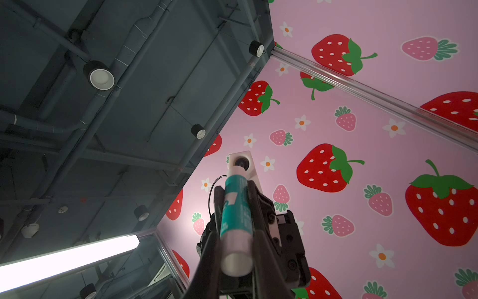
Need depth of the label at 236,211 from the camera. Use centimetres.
9.6 cm
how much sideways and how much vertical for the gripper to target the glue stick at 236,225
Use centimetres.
left by 0.0 cm, up by 1.4 cm
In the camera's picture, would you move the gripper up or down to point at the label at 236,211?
up
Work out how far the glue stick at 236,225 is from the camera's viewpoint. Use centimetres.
8.7 cm
